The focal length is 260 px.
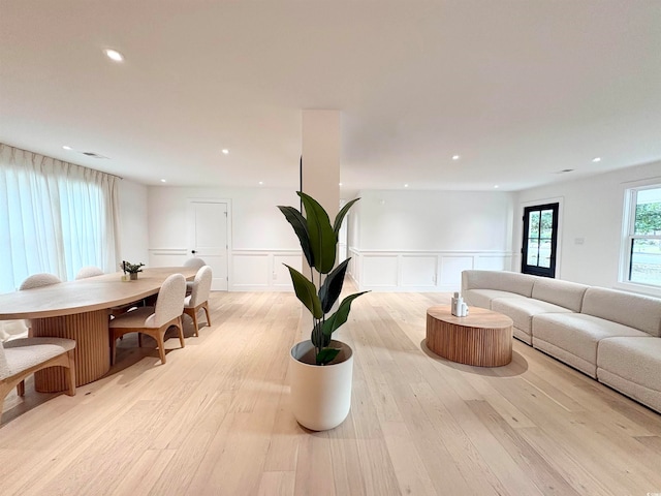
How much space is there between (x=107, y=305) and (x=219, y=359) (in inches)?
44.0

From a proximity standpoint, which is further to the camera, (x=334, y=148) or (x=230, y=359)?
(x=230, y=359)

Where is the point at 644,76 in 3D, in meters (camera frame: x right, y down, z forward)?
(1.97, -1.07, 1.66)

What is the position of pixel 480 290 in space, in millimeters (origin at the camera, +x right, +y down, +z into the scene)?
(2426, 692, 4273)

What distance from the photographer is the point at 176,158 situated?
11.9ft

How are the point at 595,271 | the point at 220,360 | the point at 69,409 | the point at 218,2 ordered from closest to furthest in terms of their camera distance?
the point at 218,2
the point at 69,409
the point at 220,360
the point at 595,271

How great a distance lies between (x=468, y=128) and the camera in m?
2.53

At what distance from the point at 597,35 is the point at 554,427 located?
2.33 metres

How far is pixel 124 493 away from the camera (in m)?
1.30

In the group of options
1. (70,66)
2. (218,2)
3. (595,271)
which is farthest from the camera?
(595,271)

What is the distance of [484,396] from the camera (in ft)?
6.99

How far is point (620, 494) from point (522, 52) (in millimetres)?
2347

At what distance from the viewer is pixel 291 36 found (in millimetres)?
1381

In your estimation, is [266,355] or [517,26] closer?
[517,26]

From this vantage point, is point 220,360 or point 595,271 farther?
point 595,271

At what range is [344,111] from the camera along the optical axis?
2.19m

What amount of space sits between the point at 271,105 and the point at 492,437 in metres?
2.81

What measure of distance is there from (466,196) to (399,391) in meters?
5.26

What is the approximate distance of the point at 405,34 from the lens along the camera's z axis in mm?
1358

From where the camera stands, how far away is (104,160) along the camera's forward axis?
378 cm

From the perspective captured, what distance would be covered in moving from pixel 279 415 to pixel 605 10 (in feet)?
9.36

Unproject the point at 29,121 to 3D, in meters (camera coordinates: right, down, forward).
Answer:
(-2.76, -1.16, 2.43)

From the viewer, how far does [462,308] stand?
9.64 ft
